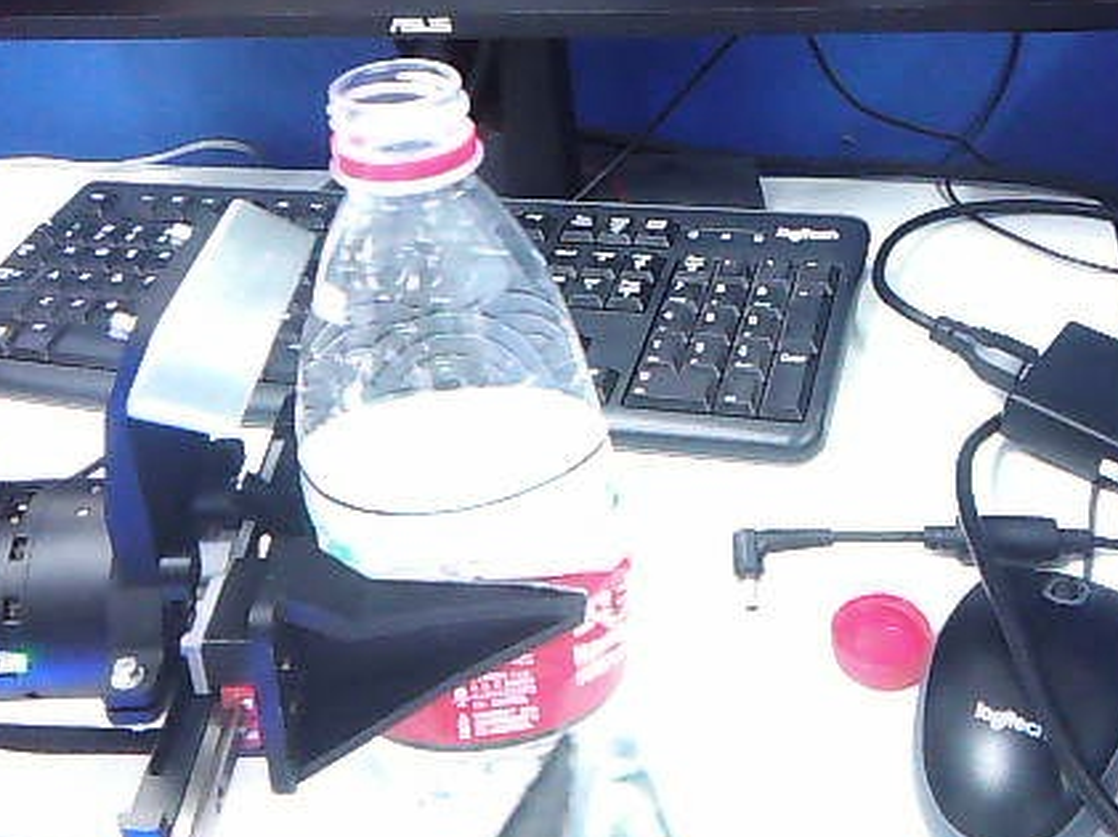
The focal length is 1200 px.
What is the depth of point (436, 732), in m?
0.301
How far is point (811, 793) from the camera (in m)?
0.362
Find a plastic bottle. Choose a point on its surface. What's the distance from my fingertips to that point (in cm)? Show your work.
Where the fingertips would meet: pixel (592, 747), depth: about 9.6 cm
Plastic bottle: pixel (452, 434), depth: about 27.4 cm
Ahead = object depth - fingertip depth = 27.4 - 9.6 = 17.8 cm
Right of the fingertips: about -4.8 cm
Down from the fingertips: about -0.2 cm
Distance = sqrt(ahead^2 + right^2 + down^2) = sqrt(17.8^2 + (-4.8)^2 + (-0.2)^2) = 18.4 cm
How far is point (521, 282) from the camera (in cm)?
27.7
